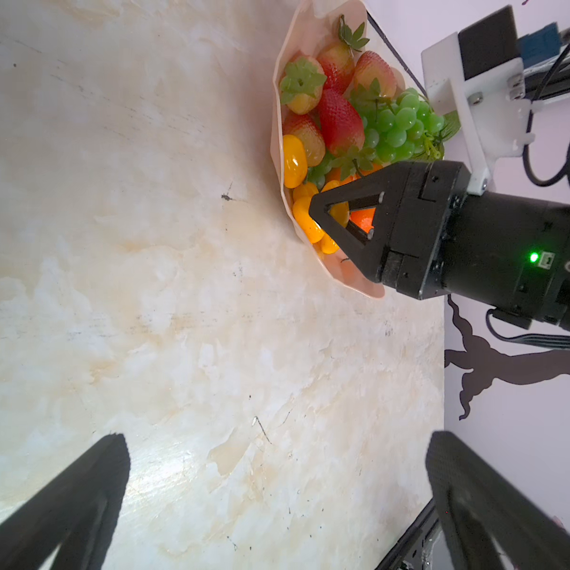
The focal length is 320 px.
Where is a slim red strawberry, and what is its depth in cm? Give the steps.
Position in the image: (341, 121)
Edge pixels: (330, 89), (348, 149)
Span in pixels = √((348 − 330)² + (149 − 89)²) = 63 px
Real span ≈ 5.2 cm
Depth = focal length × real span / span in pixels = 320 × 5.2 / 63 = 26.4 cm
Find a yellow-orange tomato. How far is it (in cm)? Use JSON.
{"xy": [293, 149], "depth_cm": 25.2}
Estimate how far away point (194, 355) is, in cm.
23.4
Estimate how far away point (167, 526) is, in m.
0.217
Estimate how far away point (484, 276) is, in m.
0.163
